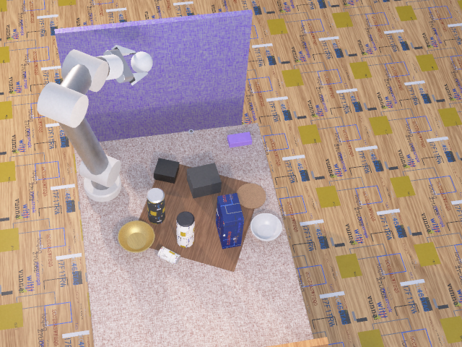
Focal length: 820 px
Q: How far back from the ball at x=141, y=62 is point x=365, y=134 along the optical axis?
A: Estimated 4.6 ft.
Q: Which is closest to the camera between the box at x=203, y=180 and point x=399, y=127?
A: The box at x=203, y=180 is in front.
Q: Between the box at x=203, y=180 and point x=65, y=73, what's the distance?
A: That's roughly 1.9 ft.
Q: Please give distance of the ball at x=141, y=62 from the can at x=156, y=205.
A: Somewhere around 1.4 ft.
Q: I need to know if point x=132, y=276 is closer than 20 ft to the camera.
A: Yes.
